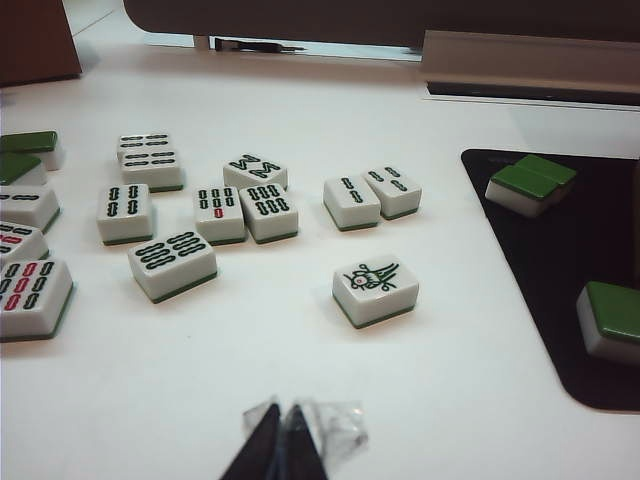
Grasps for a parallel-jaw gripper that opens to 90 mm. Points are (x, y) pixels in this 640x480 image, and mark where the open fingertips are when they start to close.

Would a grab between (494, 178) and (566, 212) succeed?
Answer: Yes

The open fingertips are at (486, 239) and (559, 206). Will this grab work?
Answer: No

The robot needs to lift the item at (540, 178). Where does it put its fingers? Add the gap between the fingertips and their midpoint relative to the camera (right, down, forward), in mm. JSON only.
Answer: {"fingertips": [[475, 184], [573, 214]], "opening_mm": 80, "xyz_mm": [162, -35, 381]}

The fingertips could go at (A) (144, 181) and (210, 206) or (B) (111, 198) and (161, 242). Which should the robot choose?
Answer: B

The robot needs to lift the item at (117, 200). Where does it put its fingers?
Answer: [[87, 225], [170, 215]]

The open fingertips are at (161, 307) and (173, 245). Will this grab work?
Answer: Yes

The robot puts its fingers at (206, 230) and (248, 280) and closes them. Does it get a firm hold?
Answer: No

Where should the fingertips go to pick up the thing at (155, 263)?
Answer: [[108, 298], [230, 248]]

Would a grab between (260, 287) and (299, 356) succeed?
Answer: No

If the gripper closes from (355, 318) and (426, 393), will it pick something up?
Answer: No

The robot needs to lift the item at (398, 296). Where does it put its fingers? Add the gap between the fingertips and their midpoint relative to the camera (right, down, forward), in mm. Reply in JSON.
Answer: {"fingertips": [[323, 299], [424, 298]], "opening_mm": 63, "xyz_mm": [28, 35, 280]}

